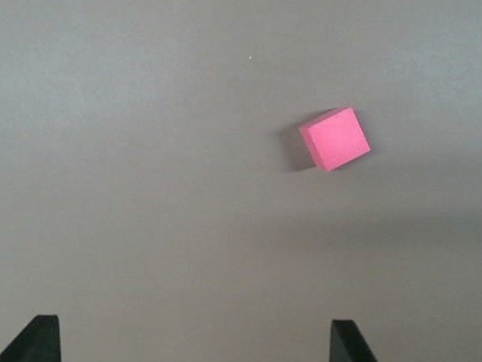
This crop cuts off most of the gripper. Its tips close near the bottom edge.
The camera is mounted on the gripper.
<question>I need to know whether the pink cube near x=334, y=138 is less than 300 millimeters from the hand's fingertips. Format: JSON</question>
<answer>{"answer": false}</answer>
